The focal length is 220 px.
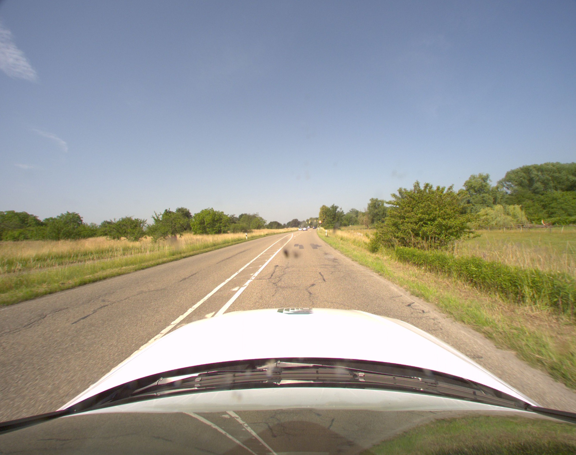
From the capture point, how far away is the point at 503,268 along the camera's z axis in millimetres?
4813

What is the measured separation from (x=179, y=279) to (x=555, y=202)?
379 ft

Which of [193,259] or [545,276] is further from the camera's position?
[193,259]

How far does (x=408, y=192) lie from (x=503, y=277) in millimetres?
6021

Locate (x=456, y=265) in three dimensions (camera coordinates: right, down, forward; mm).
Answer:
(4627, 1103, 6081)

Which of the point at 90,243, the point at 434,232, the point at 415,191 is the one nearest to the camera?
the point at 434,232

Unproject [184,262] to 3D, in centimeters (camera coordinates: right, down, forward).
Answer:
(-495, 166, 992)

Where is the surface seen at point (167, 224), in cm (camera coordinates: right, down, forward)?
(-1734, -30, 2987)

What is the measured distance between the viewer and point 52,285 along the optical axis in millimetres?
5900

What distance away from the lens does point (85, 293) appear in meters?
5.37

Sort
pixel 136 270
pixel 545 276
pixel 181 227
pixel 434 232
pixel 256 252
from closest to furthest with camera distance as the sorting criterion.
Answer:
pixel 545 276
pixel 136 270
pixel 434 232
pixel 256 252
pixel 181 227

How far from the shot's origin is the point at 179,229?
2916 cm

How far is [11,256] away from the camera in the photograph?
11.3m

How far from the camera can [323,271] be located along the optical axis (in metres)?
7.37

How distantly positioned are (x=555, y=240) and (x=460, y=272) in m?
32.9

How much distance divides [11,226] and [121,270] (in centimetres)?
3414

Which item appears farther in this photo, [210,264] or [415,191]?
[415,191]

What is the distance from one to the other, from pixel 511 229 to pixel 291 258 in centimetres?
5319

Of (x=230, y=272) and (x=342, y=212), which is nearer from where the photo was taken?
(x=230, y=272)

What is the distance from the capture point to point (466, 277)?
5.88 m

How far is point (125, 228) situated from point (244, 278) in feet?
106

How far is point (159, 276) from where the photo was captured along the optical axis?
7.17 meters

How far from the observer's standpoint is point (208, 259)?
1088 centimetres
